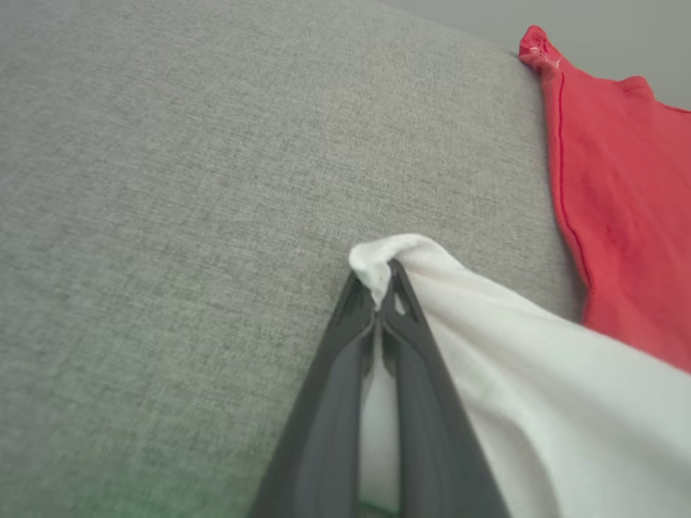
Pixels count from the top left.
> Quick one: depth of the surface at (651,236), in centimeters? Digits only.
12.7
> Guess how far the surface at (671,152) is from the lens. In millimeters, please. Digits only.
197
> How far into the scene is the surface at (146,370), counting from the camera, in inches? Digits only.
3.3
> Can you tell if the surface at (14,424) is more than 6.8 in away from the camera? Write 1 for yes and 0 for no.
0
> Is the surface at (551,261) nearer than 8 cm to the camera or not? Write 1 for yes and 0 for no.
0
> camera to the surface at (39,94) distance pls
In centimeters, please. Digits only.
12.6
